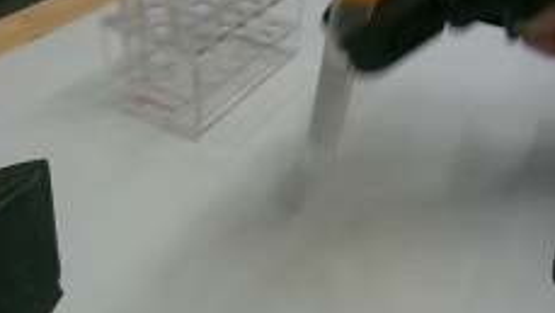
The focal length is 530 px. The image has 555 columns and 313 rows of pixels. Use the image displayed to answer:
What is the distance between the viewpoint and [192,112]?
0.387 meters

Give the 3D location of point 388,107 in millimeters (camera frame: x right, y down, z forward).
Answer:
(88, -39, 426)

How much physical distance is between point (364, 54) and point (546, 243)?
7.27 inches

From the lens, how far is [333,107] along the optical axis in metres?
0.250

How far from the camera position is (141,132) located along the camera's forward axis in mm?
379

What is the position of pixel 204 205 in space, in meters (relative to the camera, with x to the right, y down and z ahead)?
(-0.046, 0.030, 0.326)

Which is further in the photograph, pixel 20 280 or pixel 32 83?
pixel 32 83

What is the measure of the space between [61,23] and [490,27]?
0.447 meters

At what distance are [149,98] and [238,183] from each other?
3.81 inches

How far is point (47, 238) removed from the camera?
0.083 m

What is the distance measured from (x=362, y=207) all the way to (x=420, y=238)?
0.132 ft

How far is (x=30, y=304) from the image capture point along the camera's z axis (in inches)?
3.10

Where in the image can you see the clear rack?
(212, 42)

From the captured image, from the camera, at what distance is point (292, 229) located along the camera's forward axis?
1.035 feet

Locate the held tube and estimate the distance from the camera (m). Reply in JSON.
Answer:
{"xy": [338, 76], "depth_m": 0.238}

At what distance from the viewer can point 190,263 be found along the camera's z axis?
29.0 centimetres

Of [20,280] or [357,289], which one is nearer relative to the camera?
[20,280]

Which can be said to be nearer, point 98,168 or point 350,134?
point 98,168

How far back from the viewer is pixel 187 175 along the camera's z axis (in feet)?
1.136
